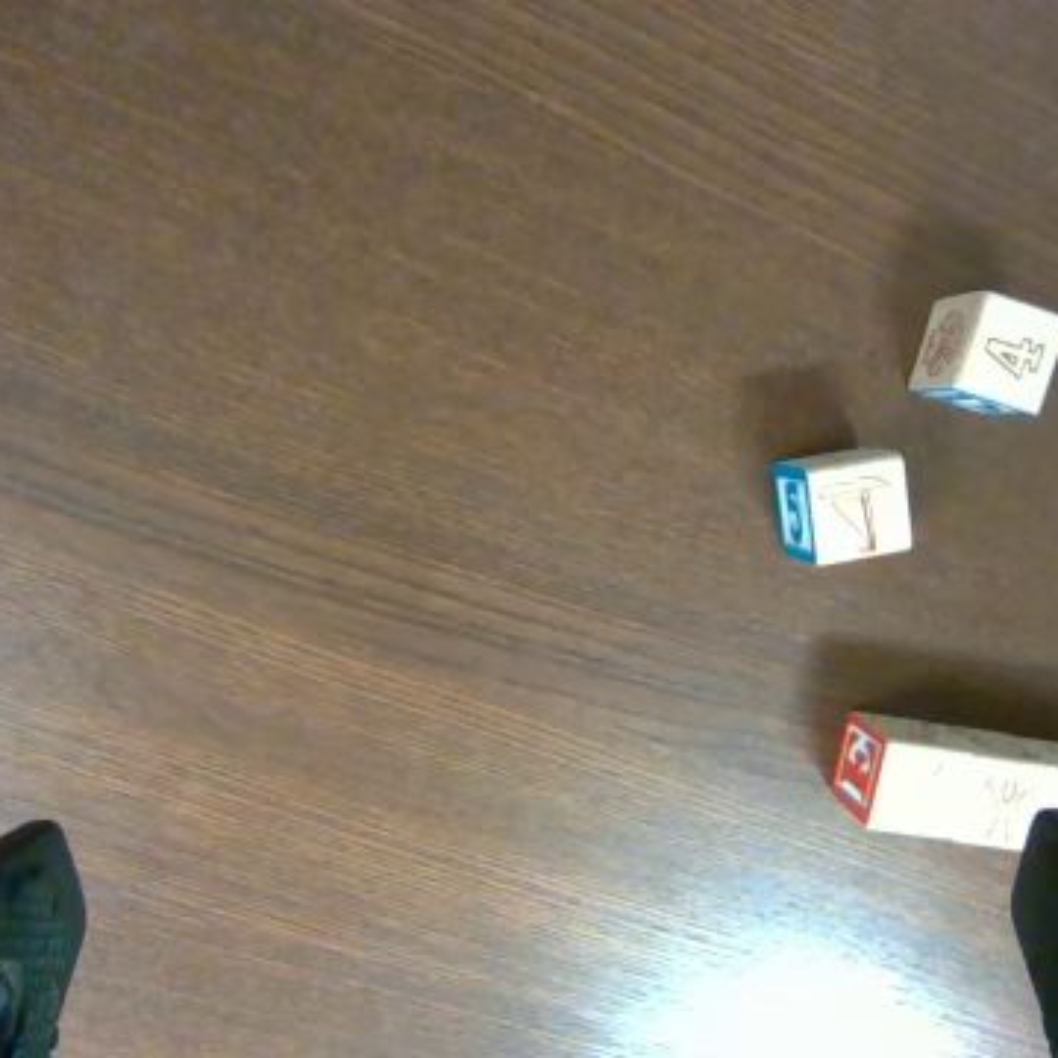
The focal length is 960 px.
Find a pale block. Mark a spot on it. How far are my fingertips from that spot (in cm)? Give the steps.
Where the fingertips would meet: pixel (545, 868), depth ~ 9.5 cm
Pale block: pixel (841, 504), depth ~ 28.3 cm
Forward = object depth - fingertip depth = 28.3 - 9.5 = 18.8 cm
Right of the fingertips ~ 8.6 cm
Down from the fingertips ~ -4.2 cm
Straight-line distance = sqrt(forward**2 + right**2 + down**2) = sqrt(18.8**2 + 8.6**2 + (-4.2)**2) = 21.1 cm
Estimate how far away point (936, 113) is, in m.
0.303
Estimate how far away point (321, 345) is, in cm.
28.9
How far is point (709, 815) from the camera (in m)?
0.323
